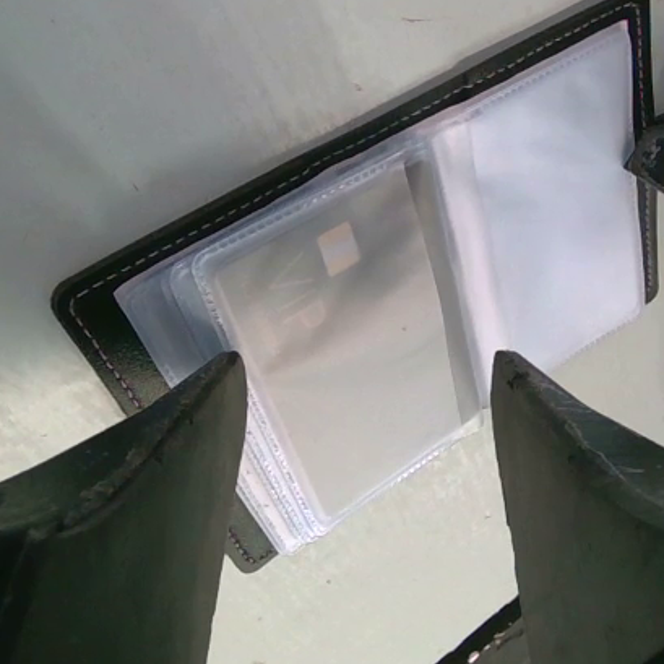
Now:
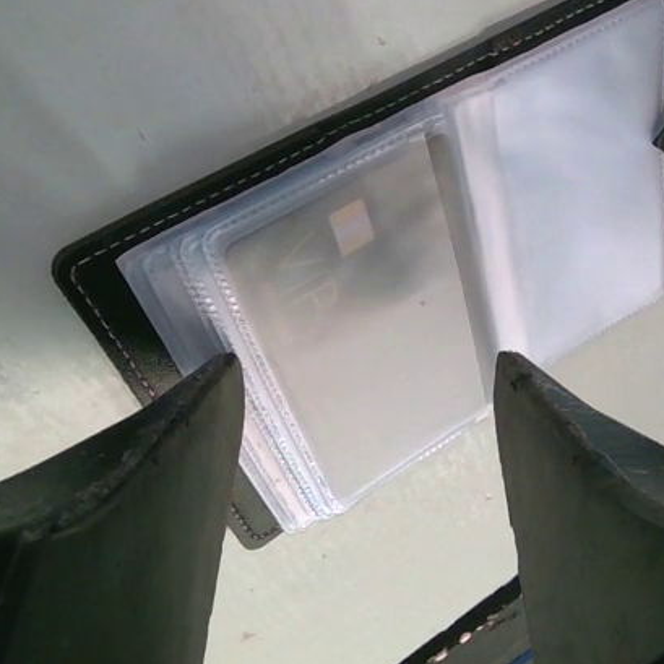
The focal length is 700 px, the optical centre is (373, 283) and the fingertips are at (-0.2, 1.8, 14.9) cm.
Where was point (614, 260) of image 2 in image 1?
[593, 278]
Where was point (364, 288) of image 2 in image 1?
[350, 310]
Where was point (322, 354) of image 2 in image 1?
[308, 374]
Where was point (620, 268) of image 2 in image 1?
[600, 286]
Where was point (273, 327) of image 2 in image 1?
[263, 346]
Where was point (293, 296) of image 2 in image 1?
[282, 315]
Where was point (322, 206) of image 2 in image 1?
[309, 230]
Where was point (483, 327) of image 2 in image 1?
[463, 350]
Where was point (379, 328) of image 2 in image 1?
[369, 352]
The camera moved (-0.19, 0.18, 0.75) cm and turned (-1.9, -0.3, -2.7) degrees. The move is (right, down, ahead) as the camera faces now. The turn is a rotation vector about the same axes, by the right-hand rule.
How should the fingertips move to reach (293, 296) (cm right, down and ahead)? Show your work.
Match in image 1: (282, 315)
Lens distortion: small
With the camera's turn undone = (282, 315) rotated by (1.9, 0.3, 2.7) degrees = (285, 288)
Parallax in x = 285 − 293 = -8 px, too small to triangulate
Depth ≈ 15.2 cm
Right of the camera = (x − centre x) × depth ÷ focal length = (293 − 373) × 15.2 ÷ 700 = -1.7 cm
Down from the camera = (y − centre y) × depth ÷ focal length = (296 − 283) × 15.2 ÷ 700 = 0.3 cm
Offset = (right, down, depth) − fingertips = (-1.7, 0.3, 15.2) − (-0.2, 1.8, 14.9) = (-1.5, -1.5, 0.3) cm
Is that point where the fingertips would close? maybe
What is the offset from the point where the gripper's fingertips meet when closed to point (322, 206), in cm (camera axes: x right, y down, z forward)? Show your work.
Match in image 1: (309, 230)
Lens distortion: small
With the camera's turn undone = (309, 230) rotated by (1.9, 0.3, 2.7) degrees = (316, 204)
Parallax in x = 316 − 322 = -6 px, too small to triangulate
Depth ≈ 14.5 cm
Right of the camera = (x − centre x) × depth ÷ focal length = (322 − 373) × 14.5 ÷ 700 = -1.1 cm
Down from the camera = (y − centre y) × depth ÷ focal length = (206 − 283) × 14.5 ÷ 700 = -1.6 cm
Offset = (right, down, depth) − fingertips = (-1.1, -1.6, 14.5) − (-0.2, 1.8, 14.9) = (-0.9, -3.4, -0.4) cm
Is that point where the fingertips would close? no
